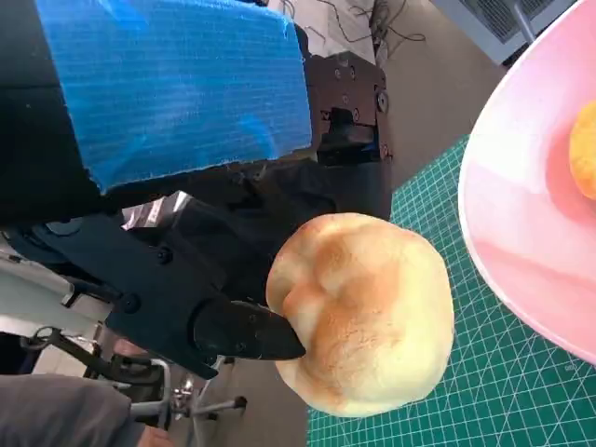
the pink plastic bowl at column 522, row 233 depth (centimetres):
20.6
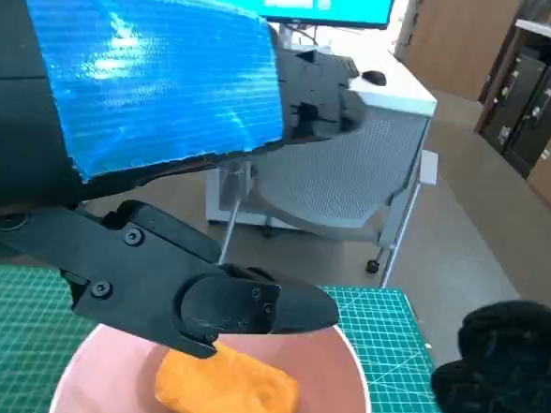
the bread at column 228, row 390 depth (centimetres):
27.6
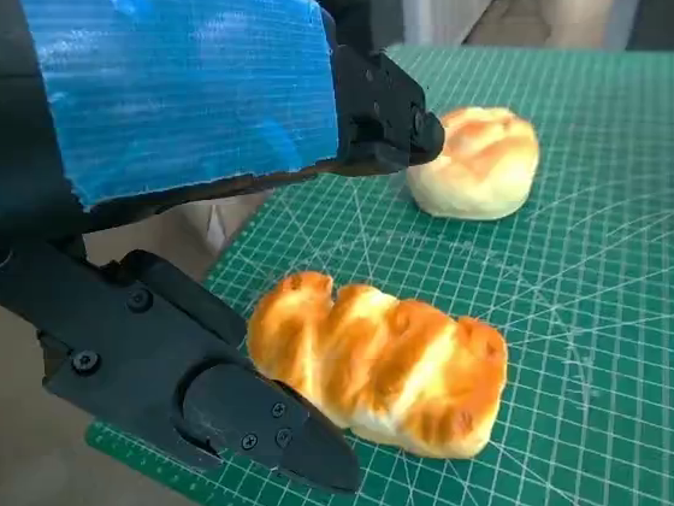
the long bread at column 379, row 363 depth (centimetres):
19.5
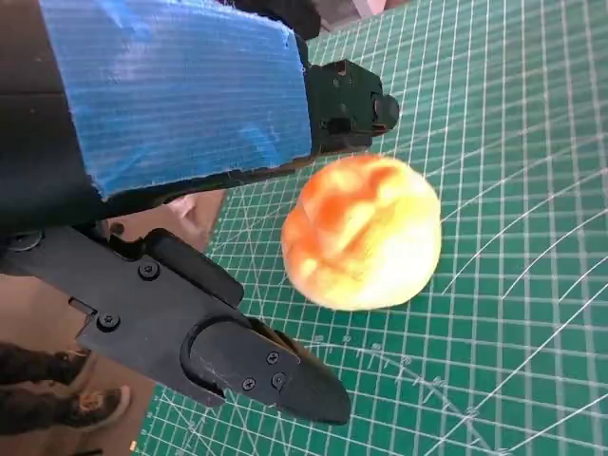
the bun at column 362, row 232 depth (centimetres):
15.6
